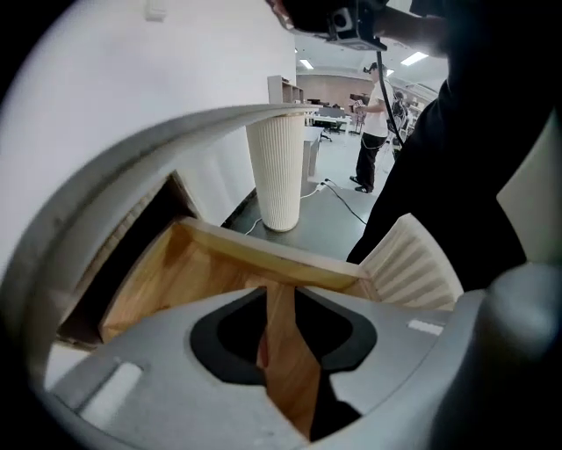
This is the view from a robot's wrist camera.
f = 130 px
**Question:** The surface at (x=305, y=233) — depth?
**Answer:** approximately 35.2 inches

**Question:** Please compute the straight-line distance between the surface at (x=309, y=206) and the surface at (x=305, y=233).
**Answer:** approximately 10.2 inches

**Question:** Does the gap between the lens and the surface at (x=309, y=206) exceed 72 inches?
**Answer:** nope

